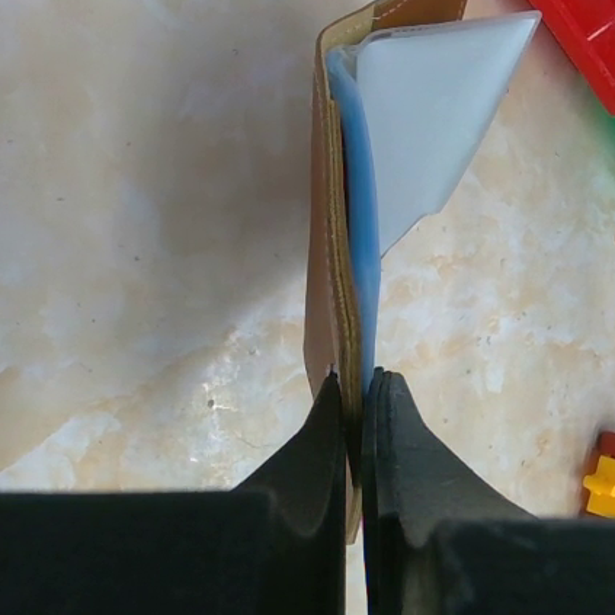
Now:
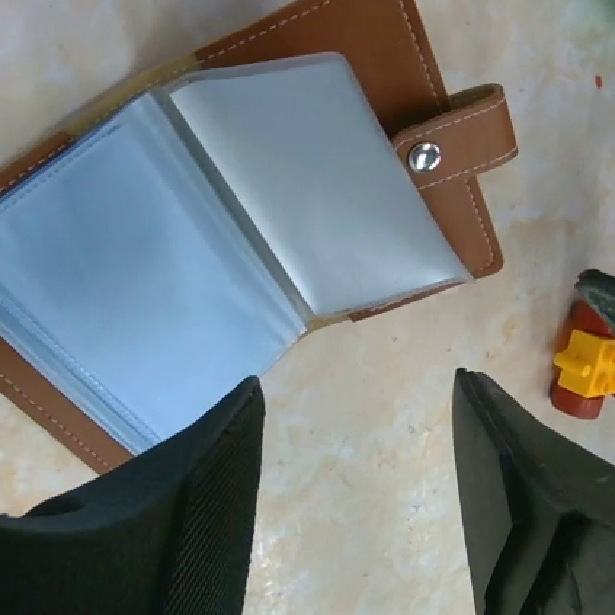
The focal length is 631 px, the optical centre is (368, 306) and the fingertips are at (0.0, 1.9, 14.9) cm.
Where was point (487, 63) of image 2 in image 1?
[532, 205]
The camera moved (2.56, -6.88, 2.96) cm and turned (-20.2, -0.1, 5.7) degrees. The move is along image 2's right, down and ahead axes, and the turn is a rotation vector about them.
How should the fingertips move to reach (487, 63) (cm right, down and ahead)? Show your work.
Match in image 1: (532, 205)
Lens distortion: small
With the camera's turn undone = (532, 205) rotated by (20.2, 0.1, -5.7) degrees = (531, -67)
Shift in y = -67 - 63 = -130 px
Pixels from centre = -67 - 306 = -373 px
Depth = (focal length * move down - pixels from centre * move ahead) / shift = (631 * (-6.88) - (-373) * 2.96) / (-130) = (-4341.28 - (-1104.08)) / (-130) = -3237.2 / (-130) = 24.9 cm
Right of the camera ≈ 4.8 cm
Down from the camera ≈ -9.7 cm
From the fingertips = (right, down, depth) - fingertips = (4.8, -9.7, 24.9) - (0.0, 1.9, 14.9) = (4.8, -11.6, 10.0) cm
Between the fingers? no
